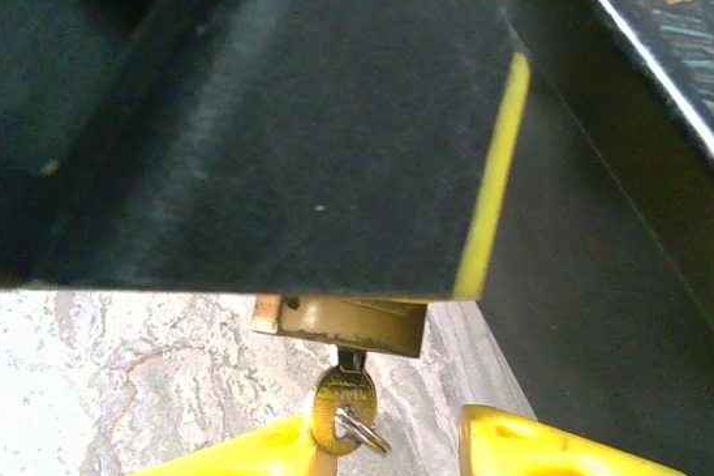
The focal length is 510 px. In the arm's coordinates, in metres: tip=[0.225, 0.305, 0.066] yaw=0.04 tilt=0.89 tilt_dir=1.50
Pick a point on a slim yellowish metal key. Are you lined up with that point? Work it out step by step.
Slim yellowish metal key: at (342, 399)
Spot straight below the gripper: (376, 448)
Error right in the picture ≈ -0.011 m
Error up in the picture ≈ 0.004 m
Picture right, in the arm's axes = (cos(yaw), sin(yaw)) = (cos(0.04), sin(0.04)) = (0.999, 0.040)
Picture up, in the arm's axes = (-sin(yaw), cos(yaw)) = (-0.040, 0.999)
Move = error right × picture right + error up × picture up = -0.011 × (0.999, 0.040) + 0.004 × (-0.040, 0.999) = (-0.011, 0.004) m
New position = tip + move = (0.225, 0.305) + (-0.011, 0.004) = (0.214, 0.309) m
Distance to move = √((-0.011)² + 0.004²) = 0.012 m
Lined up (within 0.02 m)? 0.012 < 0.02, so yes
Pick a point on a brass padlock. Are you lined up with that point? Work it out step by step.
Brass padlock: at (347, 318)
Spot straight below the gripper: (376, 448)
Error right in the picture ≈ -0.011 m
Error up in the picture ≈ 0.014 m
Picture right, in the arm's axes = (cos(yaw), sin(yaw)) = (cos(0.04), sin(0.04)) = (0.999, 0.040)
Picture up, in the arm's axes = (-sin(yaw), cos(yaw)) = (-0.040, 0.999)
Move = error right × picture right + error up × picture up = -0.011 × (0.999, 0.040) + 0.014 × (-0.040, 0.999) = (-0.012, 0.014) m
New position = tip + move = (0.225, 0.305) + (-0.012, 0.014) = (0.213, 0.319) m
Distance to move = √((-0.012)² + 0.014²) = 0.018 m
Lined up (within 0.02 m)? 0.018 < 0.02, so yes
